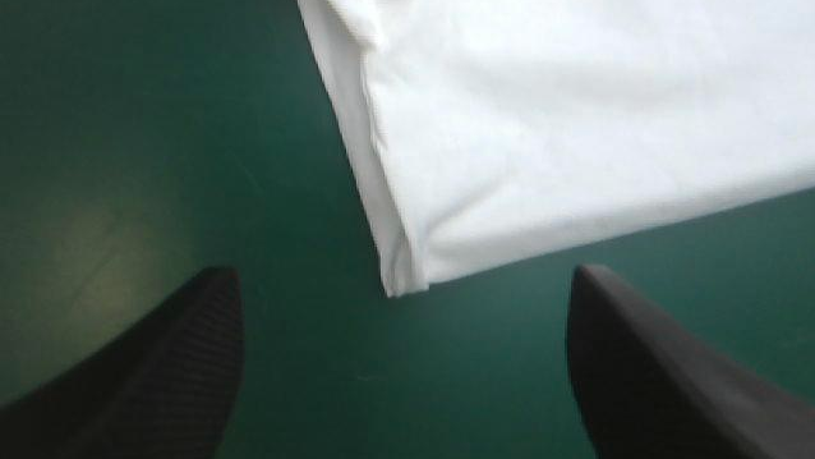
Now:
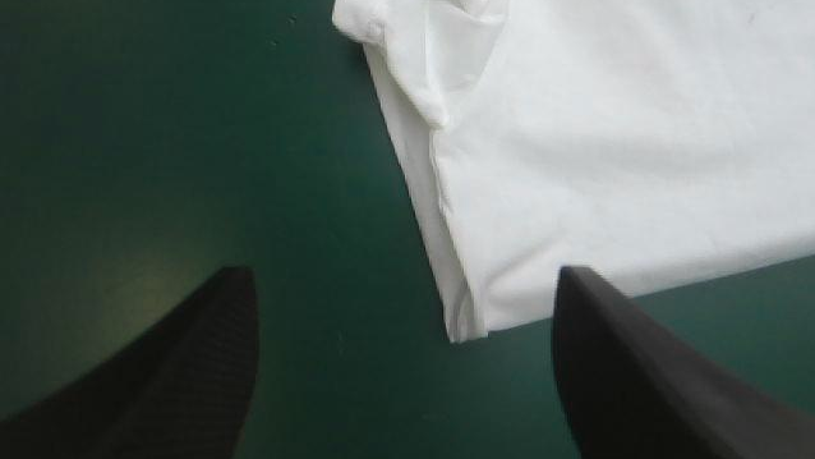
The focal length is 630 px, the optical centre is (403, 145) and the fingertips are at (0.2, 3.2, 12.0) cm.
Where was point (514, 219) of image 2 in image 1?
[458, 157]
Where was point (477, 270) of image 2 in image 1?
[416, 216]
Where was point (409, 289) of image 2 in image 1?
[339, 237]
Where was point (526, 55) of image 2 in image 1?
out of view
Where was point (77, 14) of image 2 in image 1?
out of view
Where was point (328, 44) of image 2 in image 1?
out of view
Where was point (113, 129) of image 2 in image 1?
out of view
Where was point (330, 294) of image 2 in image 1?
[249, 243]
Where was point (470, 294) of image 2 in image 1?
[408, 243]
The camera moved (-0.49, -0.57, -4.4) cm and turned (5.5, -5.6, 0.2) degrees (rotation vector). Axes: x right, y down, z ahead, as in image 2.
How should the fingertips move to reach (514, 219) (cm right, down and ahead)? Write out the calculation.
In image 1: (458, 157)
Lens distortion: small
With the camera's turn undone = (458, 157) rotated by (-5.5, 5.6, -0.2) degrees = (522, 218)
Parallax in x = 522 − 514 = 8 px, too small to triangulate
Depth ≈ 28.4 cm
Right of the camera = (x − centre x) × depth / focal length = (514 − 403) × 28.4 / 630 = 5.0 cm
Down from the camera = (y − centre y) × depth / focal length = (219 − 145) × 28.4 / 630 = 3.3 cm
From the fingertips = (right, down, depth) − fingertips = (5.0, 3.3, 28.4) − (0.2, 3.2, 12.0) = (4.8, 0.1, 16.4) cm
Is that point where the fingertips would close? no
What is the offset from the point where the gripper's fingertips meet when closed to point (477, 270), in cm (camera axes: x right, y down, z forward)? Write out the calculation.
In image 1: (416, 216)
Lens distortion: small
With the camera's turn undone = (416, 216) rotated by (-5.5, 5.6, -0.2) degrees = (479, 279)
Parallax in y = 279 − 270 = 9 px, too small to triangulate
Depth ≈ 27.4 cm
Right of the camera = (x − centre x) × depth / focal length = (477 − 403) × 27.4 / 630 = 3.2 cm
Down from the camera = (y − centre y) × depth / focal length = (270 − 145) × 27.4 / 630 = 5.4 cm
From the fingertips = (right, down, depth) − fingertips = (3.2, 5.4, 27.4) − (0.2, 3.2, 12.0) = (3.0, 2.2, 15.4) cm
Is that point where the fingertips would close? no
